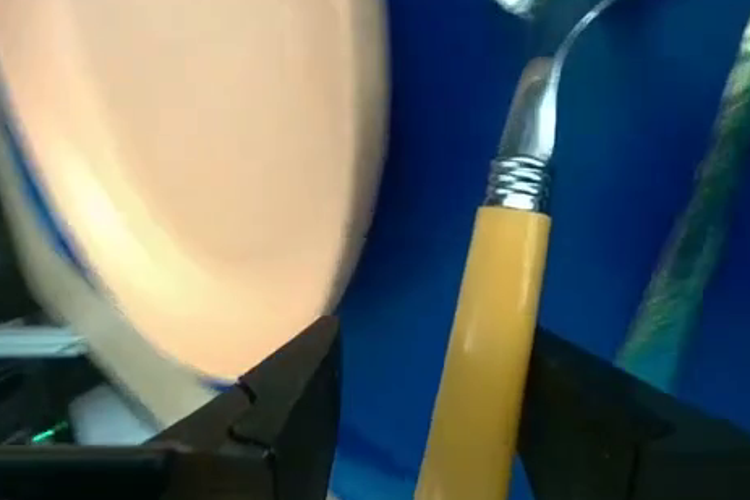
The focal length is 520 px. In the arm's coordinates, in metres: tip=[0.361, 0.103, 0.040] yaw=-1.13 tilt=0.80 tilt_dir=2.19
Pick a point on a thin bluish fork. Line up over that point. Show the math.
Thin bluish fork: pixel (724, 164)
Going straight down, the gripper lands at: (535, 261)
Error right in the picture ≈ 0.034 m
Error up in the picture ≈ 0.035 m
Picture right, in the arm's axes = (cos(yaw), sin(yaw)) = (cos(-1.13), sin(-1.13)) = (0.427, -0.904)
Picture up, in the arm's axes = (-sin(yaw), cos(yaw)) = (0.904, 0.427)
Move = error right * picture right + error up * picture up = 0.034 * (0.427, -0.904) + 0.035 * (0.904, 0.427) = (0.046, -0.016) m
Target = tip + move = (0.361, 0.103) + (0.046, -0.016) = (0.407, 0.087) m
Length of the move = sqrt(0.046^2 + (-0.016)^2) = 0.049 m
Lined up before moving (within 0.02 m)? 0.049 >= 0.02, so no
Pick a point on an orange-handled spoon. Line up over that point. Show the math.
Orange-handled spoon: pixel (502, 301)
Going straight down, the gripper lands at: (535, 261)
Error right in the picture ≈ 0.019 m, after correcting for the viewing angle (in raw pixels, the point is left of the landing spot)
Error up in the picture ≈ 0.019 m, after correcting for the viewing angle (in raw pixels, the point is below the landing spot)
Picture right, in the arm's axes = (cos(yaw), sin(yaw)) = (cos(-1.13), sin(-1.13)) = (0.427, -0.904)
Picture up, in the arm's axes = (-sin(yaw), cos(yaw)) = (0.904, 0.427)
Move = error right * picture right + error up * picture up = 0.019 * (0.427, -0.904) + 0.019 * (0.904, 0.427) = (0.025, -0.009) m
Target = tip + move = (0.361, 0.103) + (0.025, -0.009) = (0.386, 0.094) m
Length of the move = sqrt(0.025^2 + (-0.009)^2) = 0.027 m
Lined up before moving (within 0.02 m)? 0.027 >= 0.02, so no
